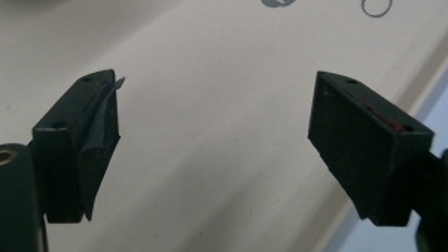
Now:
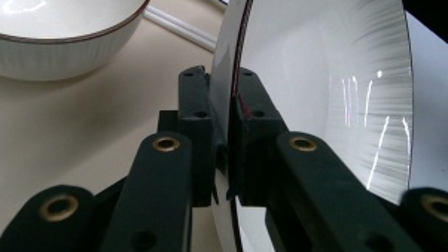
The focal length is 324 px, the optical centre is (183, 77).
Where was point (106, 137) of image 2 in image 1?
[130, 28]
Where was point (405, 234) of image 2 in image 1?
on the gripper
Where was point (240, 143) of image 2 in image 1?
on the gripper
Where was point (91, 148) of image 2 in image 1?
[115, 40]
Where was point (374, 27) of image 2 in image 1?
out of view
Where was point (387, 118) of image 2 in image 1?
out of view
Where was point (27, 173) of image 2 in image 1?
[53, 71]
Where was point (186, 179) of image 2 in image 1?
on the gripper
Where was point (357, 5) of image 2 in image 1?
out of view
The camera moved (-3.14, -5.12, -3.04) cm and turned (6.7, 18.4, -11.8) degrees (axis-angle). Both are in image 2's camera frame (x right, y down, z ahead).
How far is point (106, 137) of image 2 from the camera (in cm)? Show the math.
Match in image 1: (130, 28)
Lens distortion: small
Without the rotation = (130, 28) rotated by (-6.7, -18.4, 11.8) degrees = (24, 41)
Parallax in y = 41 - 137 = -96 px
Pixels from centre = 41 - 77 = -36 px
Depth = (focal length * move down - pixels from centre * move ahead) / parallax = (324 * (-5.12) - (-36) * (-3.04)) / (-96) = (-1658.88 - 109.44) / (-96) = -1768.32 / (-96) = 18.4 cm
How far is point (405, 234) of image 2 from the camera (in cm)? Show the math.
Match in image 1: it moves with the camera, so can't triangulate
Depth by eye ≈ 4.6 cm
